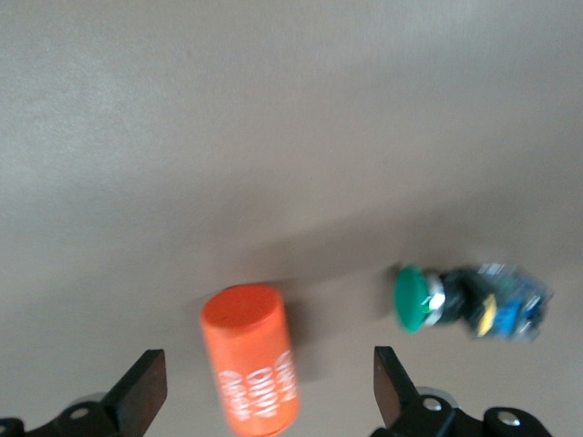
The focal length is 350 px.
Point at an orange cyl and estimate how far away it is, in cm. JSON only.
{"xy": [243, 325], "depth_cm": 18.4}
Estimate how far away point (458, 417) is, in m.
0.101
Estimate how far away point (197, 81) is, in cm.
17.9
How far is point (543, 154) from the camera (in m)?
0.196
